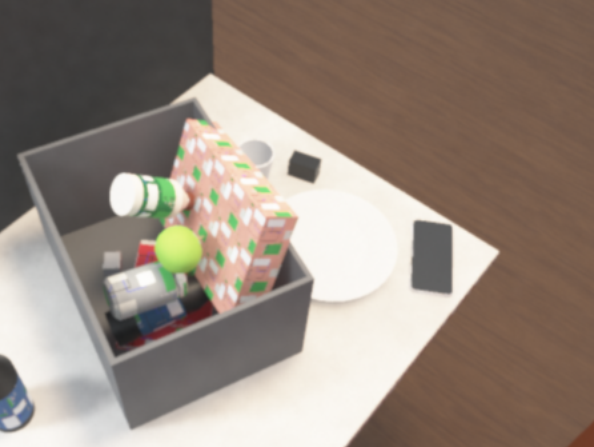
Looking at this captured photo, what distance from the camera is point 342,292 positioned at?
4.154 feet

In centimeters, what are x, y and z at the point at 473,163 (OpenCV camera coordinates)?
(60.2, -20.3, 256.2)

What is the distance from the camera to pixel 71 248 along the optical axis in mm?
1292

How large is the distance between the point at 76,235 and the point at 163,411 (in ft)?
1.25

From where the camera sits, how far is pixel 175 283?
1097mm

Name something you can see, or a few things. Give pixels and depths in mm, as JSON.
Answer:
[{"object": "plate", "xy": [342, 243], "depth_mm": 1340}, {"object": "bottle", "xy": [149, 196], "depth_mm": 1081}, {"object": "phone", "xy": [432, 258], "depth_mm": 1329}, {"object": "jar", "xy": [143, 290], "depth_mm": 1076}]

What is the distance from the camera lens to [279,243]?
3.419ft

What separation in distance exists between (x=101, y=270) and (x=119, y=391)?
12.98 inches

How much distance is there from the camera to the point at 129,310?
3.521 feet

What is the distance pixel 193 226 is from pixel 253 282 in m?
0.17

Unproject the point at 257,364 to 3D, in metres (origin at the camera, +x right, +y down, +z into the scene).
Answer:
(-0.062, 0.223, 1.155)

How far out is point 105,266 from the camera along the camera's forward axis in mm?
1250

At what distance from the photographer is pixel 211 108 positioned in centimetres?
152.9

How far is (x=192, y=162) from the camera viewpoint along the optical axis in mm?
1174
